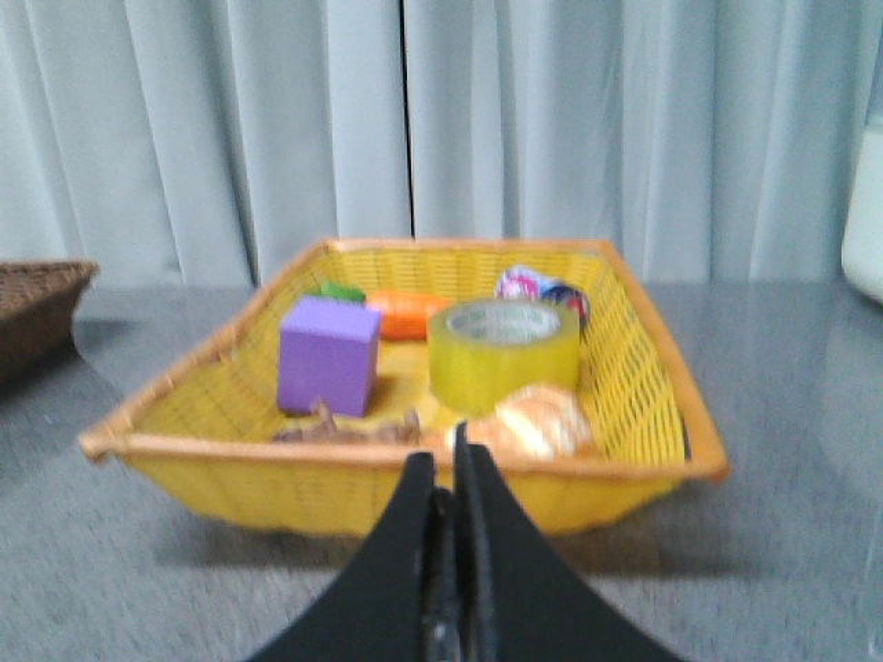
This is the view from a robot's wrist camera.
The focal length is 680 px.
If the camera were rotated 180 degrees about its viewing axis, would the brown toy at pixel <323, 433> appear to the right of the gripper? Yes
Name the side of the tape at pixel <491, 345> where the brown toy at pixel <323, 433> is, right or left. Left
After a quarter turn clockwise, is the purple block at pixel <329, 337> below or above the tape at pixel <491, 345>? Above
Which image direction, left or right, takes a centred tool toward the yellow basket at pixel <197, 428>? Left
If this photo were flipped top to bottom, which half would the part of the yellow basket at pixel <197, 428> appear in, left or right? Left
